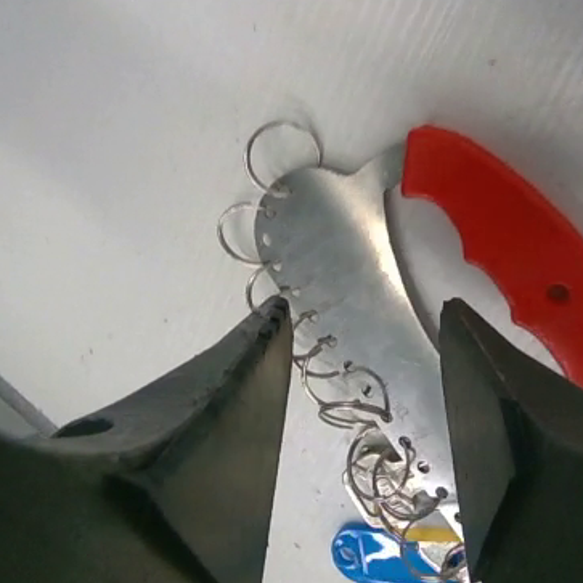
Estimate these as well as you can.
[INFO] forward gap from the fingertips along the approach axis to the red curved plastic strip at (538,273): 0.8 inches
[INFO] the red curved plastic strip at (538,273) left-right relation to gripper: Right
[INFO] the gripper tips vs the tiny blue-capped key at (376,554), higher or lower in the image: Higher
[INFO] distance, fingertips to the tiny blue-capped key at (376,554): 4.7 inches
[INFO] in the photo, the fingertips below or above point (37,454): Above
